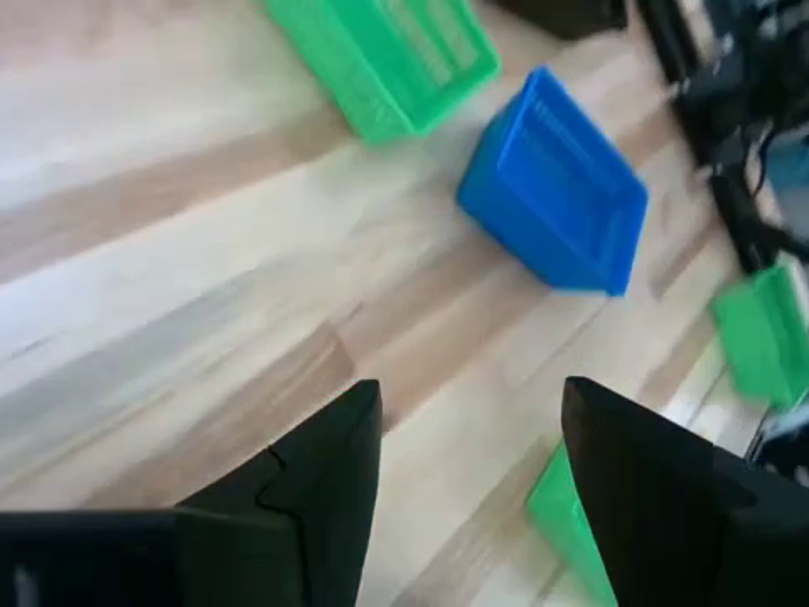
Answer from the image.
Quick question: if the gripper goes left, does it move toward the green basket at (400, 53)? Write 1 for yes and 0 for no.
1

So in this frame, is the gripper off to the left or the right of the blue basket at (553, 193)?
left

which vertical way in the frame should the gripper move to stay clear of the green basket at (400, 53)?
down

